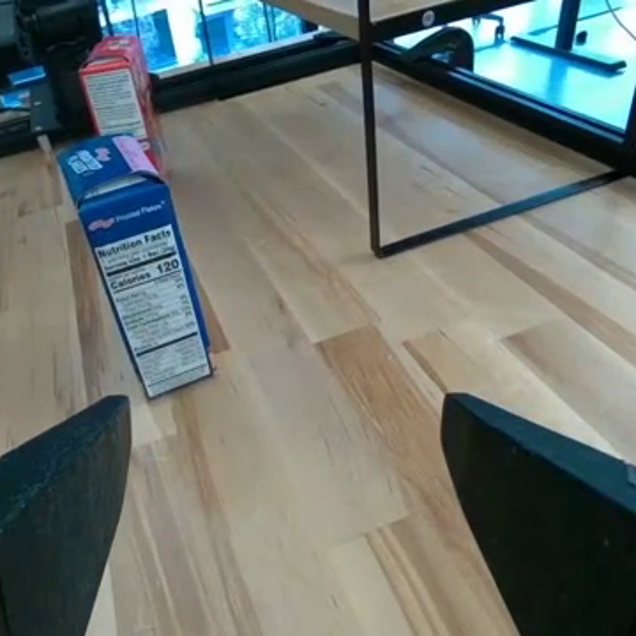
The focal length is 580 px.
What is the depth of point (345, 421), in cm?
28.6
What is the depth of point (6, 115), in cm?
73.2
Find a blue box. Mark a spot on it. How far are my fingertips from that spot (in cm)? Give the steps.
Where the fingertips would meet: at (295, 415), depth ~ 10.9 cm
Blue box: at (115, 184), depth ~ 24.9 cm
Forward = object depth - fingertip depth = 24.9 - 10.9 = 14.0 cm
Right of the fingertips ~ -6.4 cm
Down from the fingertips ~ -7.6 cm
Straight-line distance = sqrt(forward**2 + right**2 + down**2) = sqrt(14.0**2 + (-6.4)**2 + (-7.6)**2) = 17.2 cm
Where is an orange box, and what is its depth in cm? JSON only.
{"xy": [115, 71], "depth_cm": 43.4}
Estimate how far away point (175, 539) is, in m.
0.251
